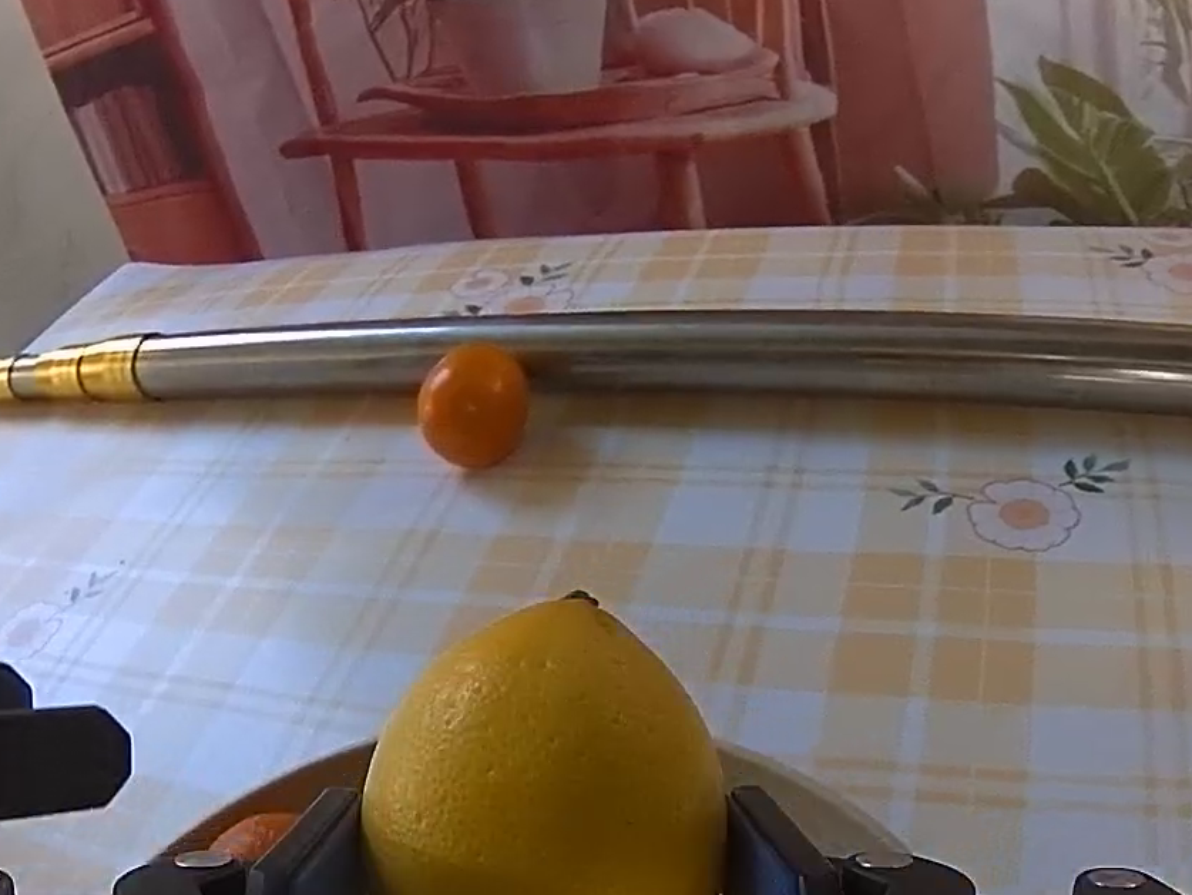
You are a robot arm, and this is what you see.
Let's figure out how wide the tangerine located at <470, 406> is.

Approximately 3.7cm.

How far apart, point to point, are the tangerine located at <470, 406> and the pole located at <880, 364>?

That's roughly 12.7cm.

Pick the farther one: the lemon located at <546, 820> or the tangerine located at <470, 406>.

That would be the tangerine.

